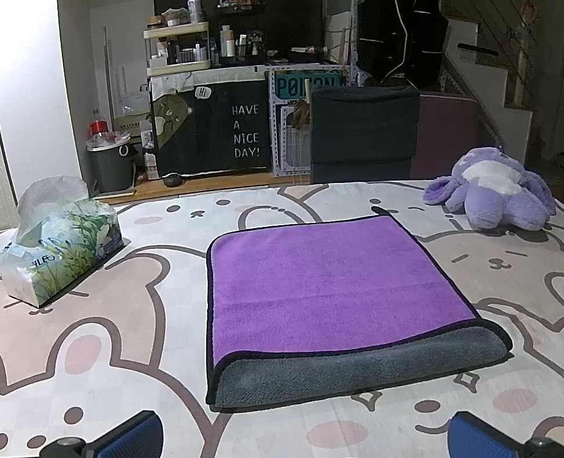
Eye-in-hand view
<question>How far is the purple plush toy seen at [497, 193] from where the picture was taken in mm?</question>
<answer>Approximately 624 millimeters</answer>
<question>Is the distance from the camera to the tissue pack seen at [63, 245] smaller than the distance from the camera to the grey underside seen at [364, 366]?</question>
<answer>No</answer>
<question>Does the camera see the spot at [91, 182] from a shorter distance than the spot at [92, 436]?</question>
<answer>No</answer>
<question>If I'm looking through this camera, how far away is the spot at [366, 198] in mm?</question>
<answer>Approximately 754 millimeters</answer>
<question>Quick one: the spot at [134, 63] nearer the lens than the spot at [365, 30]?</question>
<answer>No</answer>
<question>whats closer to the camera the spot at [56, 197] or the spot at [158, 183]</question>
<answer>The spot at [56, 197]</answer>
